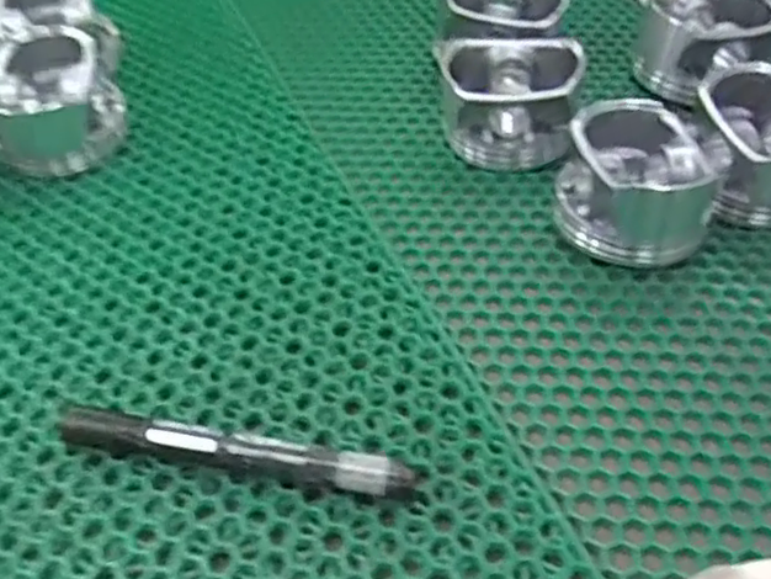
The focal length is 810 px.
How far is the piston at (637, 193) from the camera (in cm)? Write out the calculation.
Edges: (637, 98), (637, 267)
Physical size parallel to the image plane ≈ 8.5 cm
Apparent size = 267 − 98 = 169 px
Distance from the camera = focal length × physical size / apparent size = 810 × 8.5 / 169 = 40.7 cm
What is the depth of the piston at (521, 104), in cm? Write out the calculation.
Edges: (439, 67), (586, 67)
Physical size parallel to the image plane ≈ 8.4 cm
Apparent size = 586 − 439 = 147 px
Distance from the camera = focal length × physical size / apparent size = 810 × 8.4 / 147 = 46.3 cm
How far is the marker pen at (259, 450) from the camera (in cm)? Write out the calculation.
Edges: (58, 422), (416, 481)
Physical size parallel to the image plane ≈ 14.4 cm
Apparent size = √((416 − 58)² + (481 − 422)²) = 363 px
Distance from the camera = focal length × physical size / apparent size = 810 × 14.4 / 363 = 32.1 cm
